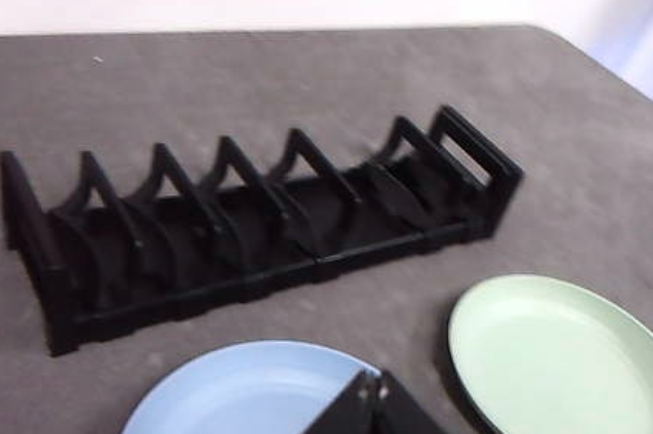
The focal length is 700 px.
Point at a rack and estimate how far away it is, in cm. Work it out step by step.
Location: (256, 214)
Endpoints: (20, 254), (507, 204)
Size in the image = √((507 − 20)² + (254 − 204)²) = 490 px
Actual size ≈ 40.3 cm
Depth = focal length × actual size ÷ size in the image = 700 × 40.3 ÷ 490 = 57.6 cm
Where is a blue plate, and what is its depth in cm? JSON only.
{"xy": [230, 430], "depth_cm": 43.8}
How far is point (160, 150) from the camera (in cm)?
50.9
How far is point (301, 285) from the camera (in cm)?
55.3
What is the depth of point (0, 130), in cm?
59.6
